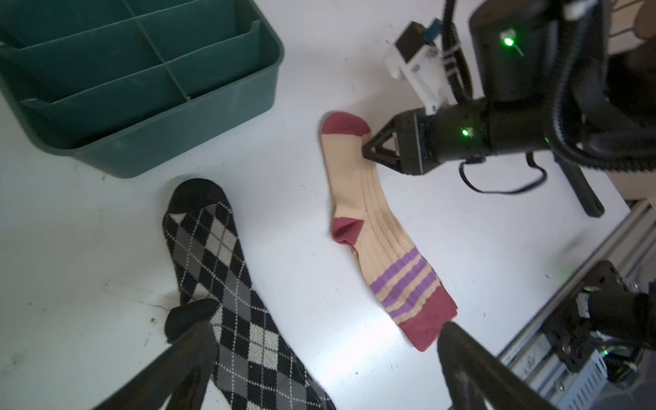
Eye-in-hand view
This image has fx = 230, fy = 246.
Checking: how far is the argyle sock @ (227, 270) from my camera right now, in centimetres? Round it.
26
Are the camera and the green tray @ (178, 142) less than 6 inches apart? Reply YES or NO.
NO.
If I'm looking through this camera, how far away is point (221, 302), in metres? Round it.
0.25
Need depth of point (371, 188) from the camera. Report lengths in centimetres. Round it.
33
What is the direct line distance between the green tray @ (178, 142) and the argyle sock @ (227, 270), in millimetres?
146
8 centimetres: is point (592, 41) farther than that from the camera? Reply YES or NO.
YES.
